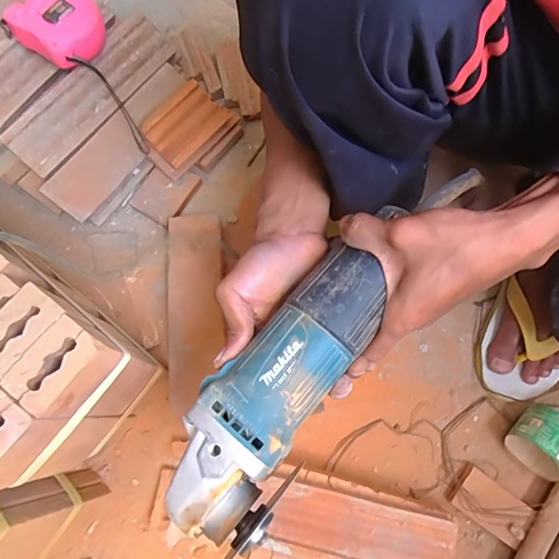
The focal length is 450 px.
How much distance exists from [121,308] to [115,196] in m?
0.140

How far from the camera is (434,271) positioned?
0.886ft

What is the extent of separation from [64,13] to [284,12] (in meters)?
0.437

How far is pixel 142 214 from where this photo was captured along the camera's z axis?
1.934ft

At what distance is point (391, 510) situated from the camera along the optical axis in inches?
16.65

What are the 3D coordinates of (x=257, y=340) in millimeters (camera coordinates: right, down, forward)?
(-14, 41, 298)

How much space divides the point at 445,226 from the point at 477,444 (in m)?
0.338

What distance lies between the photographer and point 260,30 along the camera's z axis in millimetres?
211

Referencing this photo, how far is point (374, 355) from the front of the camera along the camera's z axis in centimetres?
30.9

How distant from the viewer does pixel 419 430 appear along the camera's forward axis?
1.647 ft

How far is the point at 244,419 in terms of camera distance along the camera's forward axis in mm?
266

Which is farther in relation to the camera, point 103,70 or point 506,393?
point 103,70

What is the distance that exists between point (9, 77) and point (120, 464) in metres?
0.463

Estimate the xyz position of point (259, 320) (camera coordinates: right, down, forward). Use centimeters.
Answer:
(-1.4, 3.0, 32.7)

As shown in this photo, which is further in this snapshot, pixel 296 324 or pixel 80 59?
pixel 80 59

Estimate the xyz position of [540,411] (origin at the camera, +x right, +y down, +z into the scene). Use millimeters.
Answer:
(271, 137, 460)

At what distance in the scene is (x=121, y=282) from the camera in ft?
1.822

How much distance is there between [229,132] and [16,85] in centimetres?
25.1

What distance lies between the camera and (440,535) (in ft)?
1.360

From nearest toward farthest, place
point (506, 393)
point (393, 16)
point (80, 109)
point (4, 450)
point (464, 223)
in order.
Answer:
point (393, 16)
point (464, 223)
point (4, 450)
point (506, 393)
point (80, 109)

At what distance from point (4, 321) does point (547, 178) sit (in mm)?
372

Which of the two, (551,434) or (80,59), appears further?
(80,59)

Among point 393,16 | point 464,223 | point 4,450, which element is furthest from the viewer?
point 4,450
